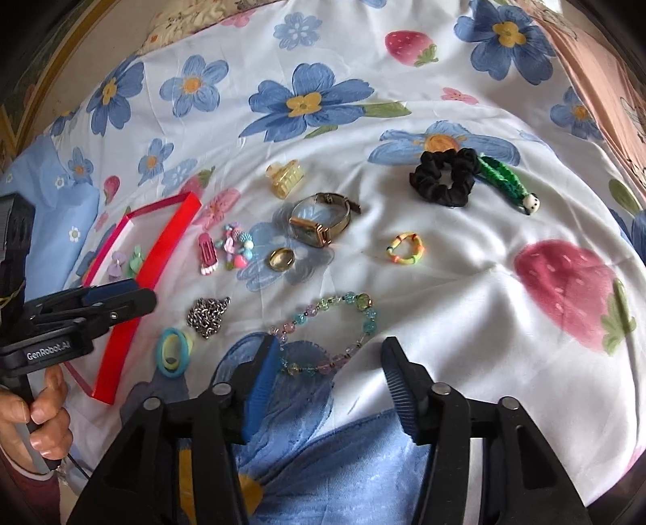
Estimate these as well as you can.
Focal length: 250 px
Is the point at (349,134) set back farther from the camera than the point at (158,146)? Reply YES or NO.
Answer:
NO
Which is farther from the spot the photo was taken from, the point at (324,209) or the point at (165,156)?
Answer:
point at (165,156)
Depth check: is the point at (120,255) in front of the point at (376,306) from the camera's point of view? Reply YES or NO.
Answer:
NO
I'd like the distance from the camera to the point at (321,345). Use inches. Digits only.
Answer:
5.8
